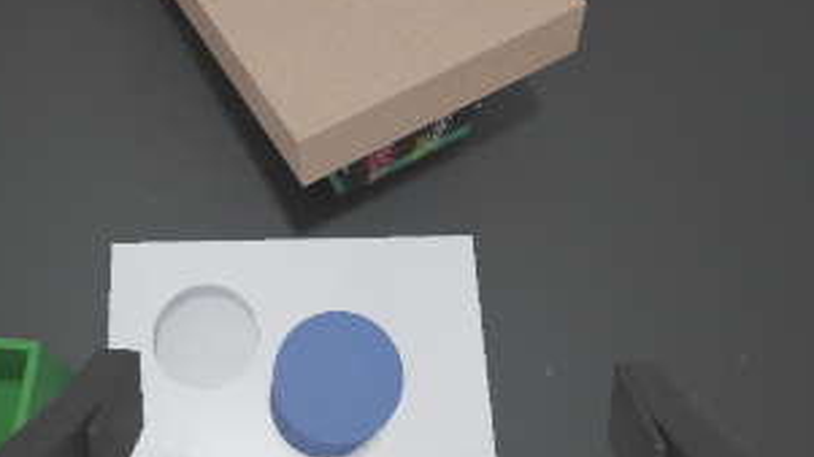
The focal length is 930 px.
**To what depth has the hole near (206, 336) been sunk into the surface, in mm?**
19

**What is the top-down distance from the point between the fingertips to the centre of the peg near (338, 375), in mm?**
25

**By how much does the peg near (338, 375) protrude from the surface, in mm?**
53

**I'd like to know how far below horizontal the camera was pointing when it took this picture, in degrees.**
70

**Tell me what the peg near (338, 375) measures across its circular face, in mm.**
42

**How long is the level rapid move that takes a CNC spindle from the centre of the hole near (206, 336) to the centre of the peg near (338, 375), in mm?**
50

